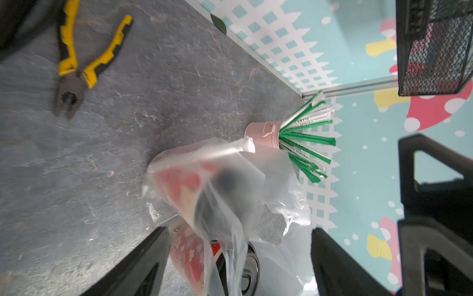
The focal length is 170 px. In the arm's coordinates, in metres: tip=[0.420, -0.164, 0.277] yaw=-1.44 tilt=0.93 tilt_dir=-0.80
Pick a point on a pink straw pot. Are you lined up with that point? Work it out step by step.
Pink straw pot: pixel (263, 132)
Spot straight below the gripper: (122, 180)
Error right in the picture: about 0.296 m
Error up in the picture: about 0.089 m
Picture right, in the arm's axes = (cos(yaw), sin(yaw)) = (cos(-1.44), sin(-1.44)) = (0.130, -0.991)
Picture up, in the arm's axes = (-sin(yaw), cos(yaw)) = (0.991, 0.130)
Move = error right * picture right + error up * picture up = 0.296 * (0.130, -0.991) + 0.089 * (0.991, 0.130) = (0.127, -0.282) m
New position = tip + move = (0.420, -0.164) + (0.127, -0.282) = (0.547, -0.446) m
Distance to move = sqrt(0.127^2 + (-0.282)^2) = 0.309 m
Lined up (within 0.02 m)? 0.309 >= 0.02, so no
